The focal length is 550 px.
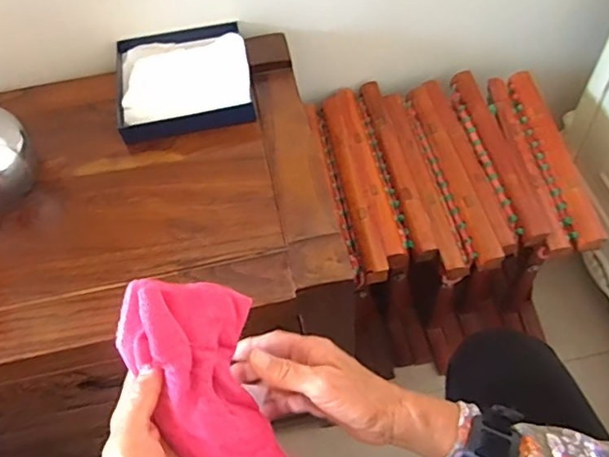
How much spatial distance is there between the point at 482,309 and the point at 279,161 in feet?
2.159

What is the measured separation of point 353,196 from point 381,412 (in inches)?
15.63

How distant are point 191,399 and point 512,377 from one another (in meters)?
0.333

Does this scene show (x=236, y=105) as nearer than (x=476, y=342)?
No

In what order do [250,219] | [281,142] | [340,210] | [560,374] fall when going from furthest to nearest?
[340,210] → [281,142] → [250,219] → [560,374]

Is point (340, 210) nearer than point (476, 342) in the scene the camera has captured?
No

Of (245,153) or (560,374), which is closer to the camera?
(560,374)

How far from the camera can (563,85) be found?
0.919 meters

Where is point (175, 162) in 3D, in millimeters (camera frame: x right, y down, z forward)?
(-150, -77, 654)

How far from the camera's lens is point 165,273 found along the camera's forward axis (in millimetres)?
571

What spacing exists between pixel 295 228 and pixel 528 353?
266mm

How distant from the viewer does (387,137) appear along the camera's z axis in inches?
31.60

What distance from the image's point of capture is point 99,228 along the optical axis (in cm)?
60.3

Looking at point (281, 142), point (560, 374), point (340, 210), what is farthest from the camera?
point (340, 210)

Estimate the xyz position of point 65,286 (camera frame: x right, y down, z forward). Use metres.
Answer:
(-0.238, 0.058, 0.558)

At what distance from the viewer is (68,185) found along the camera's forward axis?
0.652 meters

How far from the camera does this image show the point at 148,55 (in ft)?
2.463

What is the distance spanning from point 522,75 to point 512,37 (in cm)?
13.6

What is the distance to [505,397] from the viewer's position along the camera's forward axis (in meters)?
0.542

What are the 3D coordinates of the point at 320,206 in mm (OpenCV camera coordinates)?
(18, -24, 604)

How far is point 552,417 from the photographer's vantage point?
0.513m

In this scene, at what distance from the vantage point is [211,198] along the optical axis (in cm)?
61.5

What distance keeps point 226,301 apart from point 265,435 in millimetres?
101
